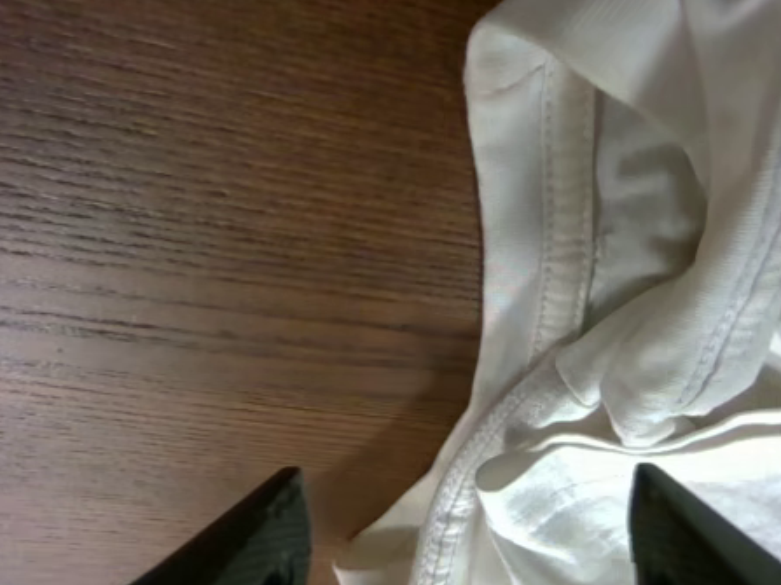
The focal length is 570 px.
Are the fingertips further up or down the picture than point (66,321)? down
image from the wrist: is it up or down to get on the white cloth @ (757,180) up
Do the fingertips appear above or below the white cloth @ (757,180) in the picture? below
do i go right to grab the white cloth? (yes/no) yes
